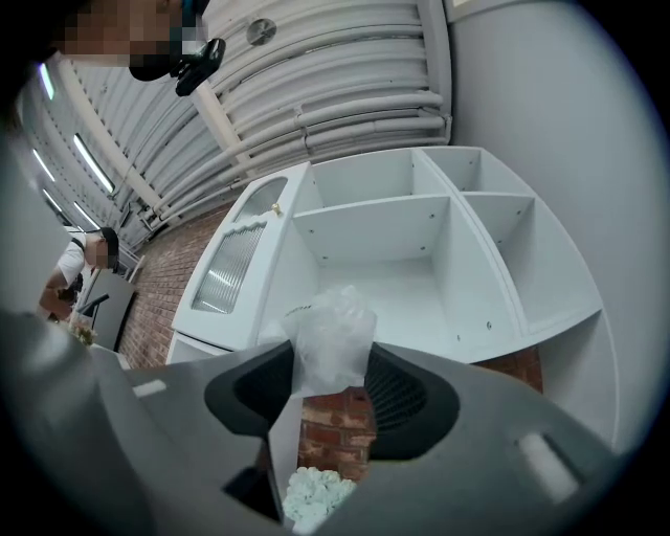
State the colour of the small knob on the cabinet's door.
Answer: The small knob is gold-coloured.
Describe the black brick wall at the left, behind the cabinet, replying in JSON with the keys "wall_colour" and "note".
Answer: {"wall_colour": "reddish-brown", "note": "The brick wall is reddish-brown, not black."}
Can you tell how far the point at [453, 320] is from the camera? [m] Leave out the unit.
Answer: 0.321
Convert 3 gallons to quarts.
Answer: 12 quarts
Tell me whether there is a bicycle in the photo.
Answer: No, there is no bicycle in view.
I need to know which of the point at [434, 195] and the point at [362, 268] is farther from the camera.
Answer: point at [362, 268]
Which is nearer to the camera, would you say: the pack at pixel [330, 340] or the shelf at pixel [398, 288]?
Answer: pack
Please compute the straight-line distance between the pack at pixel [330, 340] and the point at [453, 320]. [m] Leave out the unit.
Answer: 0.388
